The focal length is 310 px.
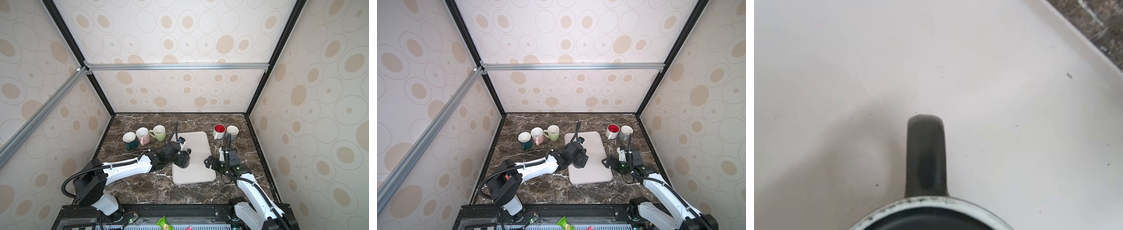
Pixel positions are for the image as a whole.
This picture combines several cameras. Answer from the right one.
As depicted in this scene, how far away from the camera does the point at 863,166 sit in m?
0.198

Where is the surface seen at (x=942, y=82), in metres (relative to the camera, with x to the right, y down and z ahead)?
(0.002, -0.020, 0.225)

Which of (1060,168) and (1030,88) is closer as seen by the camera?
(1060,168)

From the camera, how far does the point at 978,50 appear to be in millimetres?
237

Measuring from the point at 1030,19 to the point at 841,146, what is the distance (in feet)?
0.556

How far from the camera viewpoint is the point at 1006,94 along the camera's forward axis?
22.5 centimetres

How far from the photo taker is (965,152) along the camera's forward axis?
0.207m

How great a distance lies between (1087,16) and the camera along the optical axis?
0.261 meters

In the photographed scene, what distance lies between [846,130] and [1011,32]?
141 millimetres

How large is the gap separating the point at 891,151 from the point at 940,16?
0.352 ft

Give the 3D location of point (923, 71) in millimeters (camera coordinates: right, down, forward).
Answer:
(-11, -28, 227)

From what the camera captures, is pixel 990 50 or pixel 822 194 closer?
pixel 822 194

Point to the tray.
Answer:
(923, 18)

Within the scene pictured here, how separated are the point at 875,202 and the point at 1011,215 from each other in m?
0.087

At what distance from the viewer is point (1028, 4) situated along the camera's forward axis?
0.253 m

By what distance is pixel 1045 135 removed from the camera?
0.707ft

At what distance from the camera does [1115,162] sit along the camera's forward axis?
0.212 metres

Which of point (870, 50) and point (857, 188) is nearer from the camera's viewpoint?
point (857, 188)
